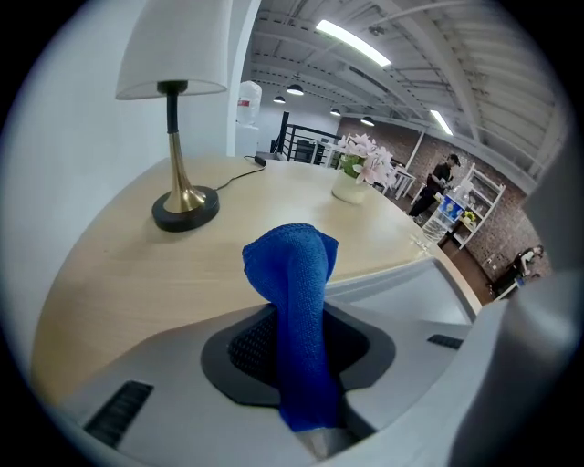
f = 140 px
### how far apart the spot at (197, 317) and the blue cloth at (296, 275)
In m, please.
About 0.128 m

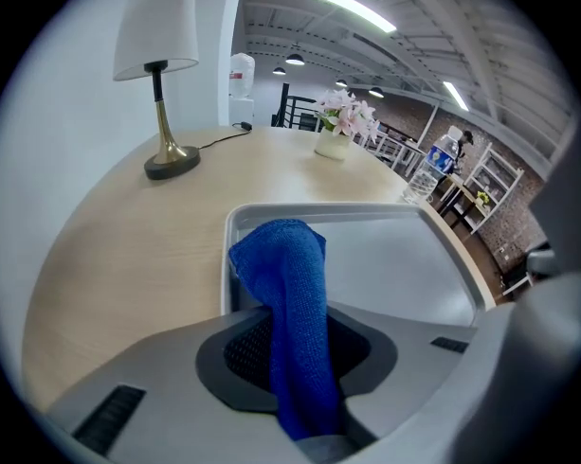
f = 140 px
### how far apart the spot at (191, 185) and the grey metal tray at (394, 266)
In m, please.
About 0.348 m

